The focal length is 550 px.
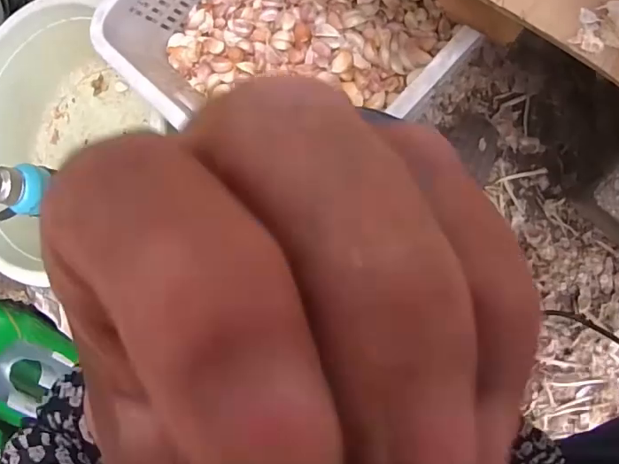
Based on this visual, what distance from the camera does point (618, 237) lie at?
2.322 feet

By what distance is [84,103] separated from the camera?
39.16 inches

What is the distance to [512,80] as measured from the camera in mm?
764

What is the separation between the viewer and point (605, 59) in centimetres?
34.5

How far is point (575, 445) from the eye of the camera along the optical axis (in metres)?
0.401

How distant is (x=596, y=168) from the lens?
71.5 centimetres

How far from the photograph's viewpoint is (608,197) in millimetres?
559
